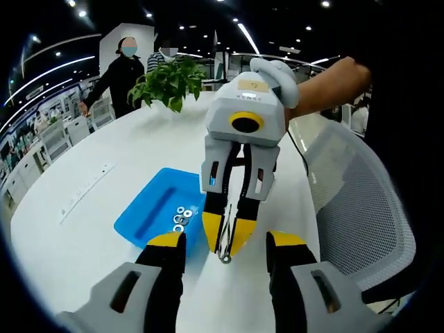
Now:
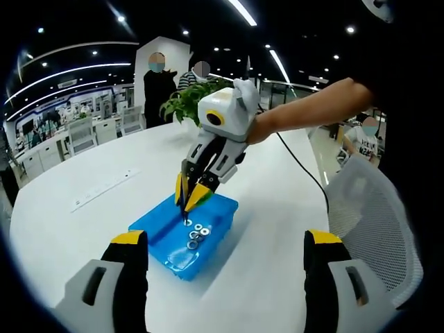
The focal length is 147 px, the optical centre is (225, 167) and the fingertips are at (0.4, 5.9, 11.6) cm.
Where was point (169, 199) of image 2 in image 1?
[148, 185]
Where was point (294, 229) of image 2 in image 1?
[276, 201]
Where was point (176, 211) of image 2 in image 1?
[158, 196]
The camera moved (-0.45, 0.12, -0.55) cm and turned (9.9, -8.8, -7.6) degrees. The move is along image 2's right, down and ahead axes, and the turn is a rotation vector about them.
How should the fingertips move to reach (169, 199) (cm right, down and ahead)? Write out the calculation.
In image 1: (148, 185)
Lens distortion: small
Without the rotation = (148, 185) rotated by (-9.9, 8.8, 7.6) degrees = (170, 201)
Disparity in y = 201 - 199 = 2 px, too small to triangulate
Depth ≈ 26.0 cm
Right of the camera ≈ -10.6 cm
Down from the camera ≈ 6.1 cm
From the fingertips = (right, down, depth) - fingertips = (-10.6, 6.1, 26.0) - (0.4, 5.9, 11.6) = (-11.0, 0.2, 14.4) cm
Between the fingers? no
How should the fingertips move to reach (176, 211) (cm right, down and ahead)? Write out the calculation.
In image 1: (158, 196)
Lens distortion: small
Without the rotation = (158, 196) rotated by (-9.9, 8.8, 7.6) degrees = (177, 213)
Disparity in y = 213 - 211 = 2 px, too small to triangulate
Depth ≈ 28.2 cm
Right of the camera ≈ -10.1 cm
Down from the camera ≈ 9.2 cm
From the fingertips = (right, down, depth) - fingertips = (-10.1, 9.2, 28.2) - (0.4, 5.9, 11.6) = (-10.5, 3.3, 16.6) cm
Between the fingers? no
